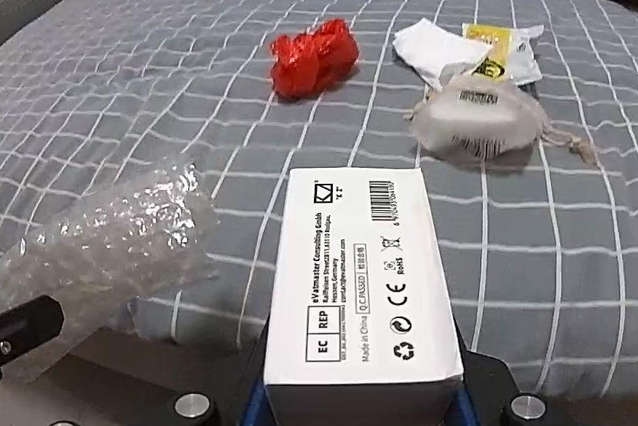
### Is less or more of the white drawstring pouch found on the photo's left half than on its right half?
less

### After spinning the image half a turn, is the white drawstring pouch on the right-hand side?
no

